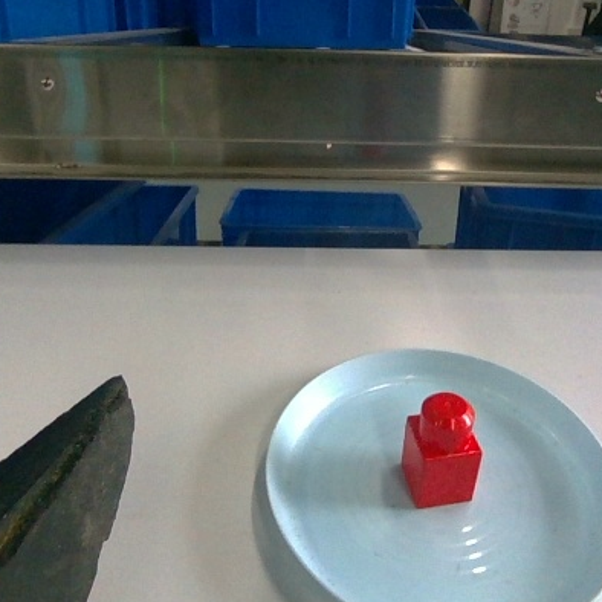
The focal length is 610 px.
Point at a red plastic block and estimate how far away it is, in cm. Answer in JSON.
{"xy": [443, 453], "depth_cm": 29.9}
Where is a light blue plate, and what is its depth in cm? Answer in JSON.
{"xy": [527, 549], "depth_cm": 29.1}
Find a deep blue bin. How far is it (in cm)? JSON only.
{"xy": [497, 216], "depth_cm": 78.7}
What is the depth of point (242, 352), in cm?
42.6
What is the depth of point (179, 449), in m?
0.348
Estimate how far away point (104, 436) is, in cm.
8.6
